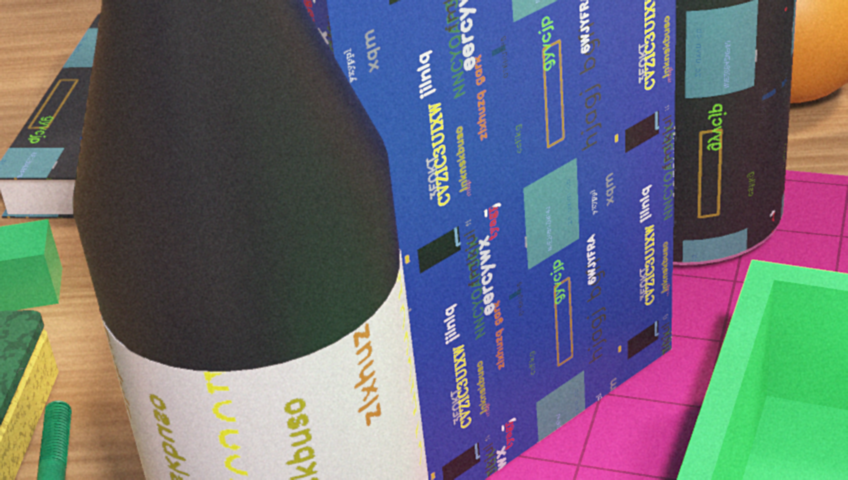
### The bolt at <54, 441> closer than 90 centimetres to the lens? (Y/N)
Y

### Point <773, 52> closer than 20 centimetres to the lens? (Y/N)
N

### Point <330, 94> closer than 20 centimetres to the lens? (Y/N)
N

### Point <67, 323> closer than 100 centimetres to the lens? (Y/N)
Y

